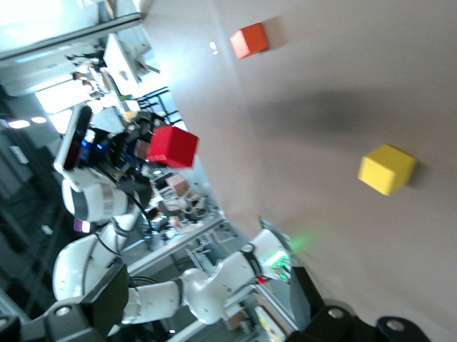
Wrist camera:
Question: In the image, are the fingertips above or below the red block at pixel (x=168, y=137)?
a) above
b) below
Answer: b)

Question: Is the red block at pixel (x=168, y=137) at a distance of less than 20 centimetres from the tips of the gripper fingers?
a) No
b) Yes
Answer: a)

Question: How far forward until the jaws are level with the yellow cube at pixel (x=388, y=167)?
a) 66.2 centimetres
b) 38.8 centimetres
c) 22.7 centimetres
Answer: c)

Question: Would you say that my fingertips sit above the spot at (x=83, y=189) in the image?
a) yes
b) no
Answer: b)

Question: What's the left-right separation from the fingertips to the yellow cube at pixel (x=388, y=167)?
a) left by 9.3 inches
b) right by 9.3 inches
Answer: b)

